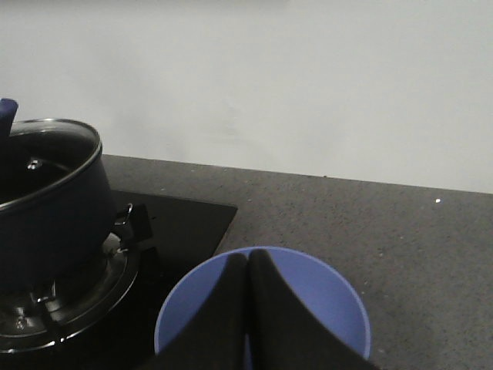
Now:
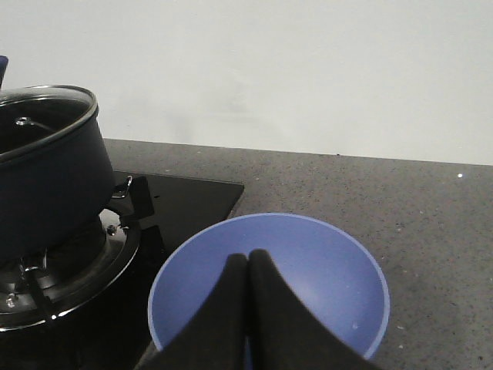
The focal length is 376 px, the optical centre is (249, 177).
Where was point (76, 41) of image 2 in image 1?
[74, 61]
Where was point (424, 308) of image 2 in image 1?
[402, 332]
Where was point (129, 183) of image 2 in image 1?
[129, 210]
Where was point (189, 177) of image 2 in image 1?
[184, 197]
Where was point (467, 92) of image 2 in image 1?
[445, 125]
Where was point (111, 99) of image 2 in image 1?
[107, 117]
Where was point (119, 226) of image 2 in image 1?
[119, 248]
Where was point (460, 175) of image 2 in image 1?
[437, 200]
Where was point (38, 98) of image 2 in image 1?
[42, 130]
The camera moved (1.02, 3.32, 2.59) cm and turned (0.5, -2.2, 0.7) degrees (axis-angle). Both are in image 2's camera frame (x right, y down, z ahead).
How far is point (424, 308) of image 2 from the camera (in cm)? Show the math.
In image 1: (402, 332)
Lens distortion: small
Corrected for the turn = (402, 332) rotated by (-0.5, 2.2, -0.7) degrees = (422, 336)
Parallax in y = 336 − 308 = 28 px
Pixels from centre = 336 − 177 = 159 px
Depth = (focal length × move down − pixels from centre × move ahead) / parallax = (376 × 3.32 − 159 × 2.59) / 28 = (1248.32 − 411.81) / 28 = 836.51 / 28 = 29.9 cm
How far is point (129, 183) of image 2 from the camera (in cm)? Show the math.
In image 1: (129, 210)
Lens distortion: small
Corrected for the turn = (129, 210) rotated by (-0.5, 2.2, -0.7) degrees = (145, 214)
Parallax in y = 214 − 183 = 31 px
Pixels from centre = 214 − 177 = 37 px
Depth = (focal length × move down − pixels from centre × move ahead) / parallax = (376 × 3.32 − 37 × 2.59) / 31 = (1248.32 − 95.83) / 31 = 1152.49 / 31 = 37.2 cm
